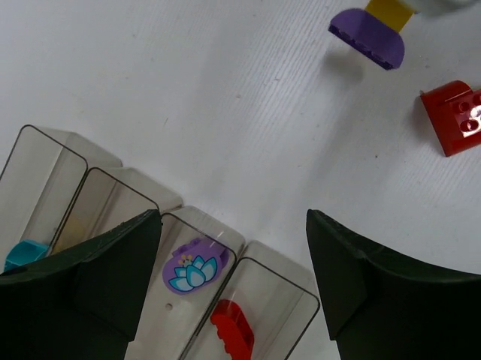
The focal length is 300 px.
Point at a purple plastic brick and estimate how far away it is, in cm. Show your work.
Position in the image: (353, 25)
Edges: (337, 14), (402, 58)
Apparent size = sqrt((402 - 337)^2 + (58 - 14)^2) = 78 px
True size ≈ 6.1 cm
Distance = focal length * true size / apparent size = 300 * 6.1 / 78 = 23.5 cm
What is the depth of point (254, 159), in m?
0.300
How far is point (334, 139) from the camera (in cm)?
28.7
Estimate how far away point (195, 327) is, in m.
0.321
